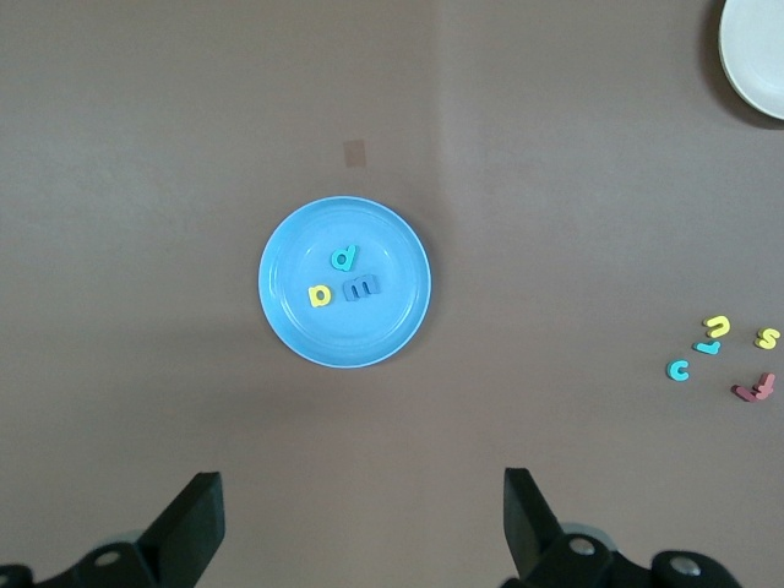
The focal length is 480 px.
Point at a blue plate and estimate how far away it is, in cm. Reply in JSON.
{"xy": [344, 272], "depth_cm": 56.2}
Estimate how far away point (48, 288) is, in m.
0.580
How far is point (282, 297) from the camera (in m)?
0.562
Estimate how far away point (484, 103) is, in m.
0.541
